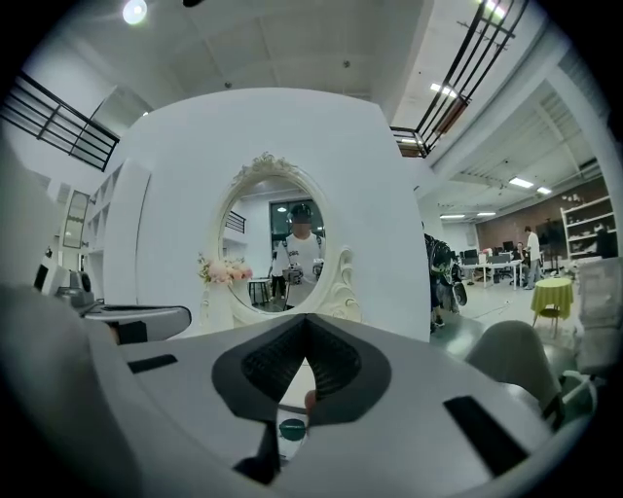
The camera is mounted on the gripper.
| distance camera to the spot at pixel (232,143) | 63.8 centimetres |
| the spot at pixel (412,236) z distance from camera | 52.8 centimetres |
| distance from the spot at pixel (400,298) to the spot at pixel (235,154) | 99.0 centimetres |
| the spot at pixel (235,154) vs the spot at pixel (359,299) nearer | the spot at pixel (359,299) |
| measured depth of the spot at pixel (400,298) | 49.4 centimetres |
| sensor-to-spot at pixel (412,212) distance | 54.3 centimetres |
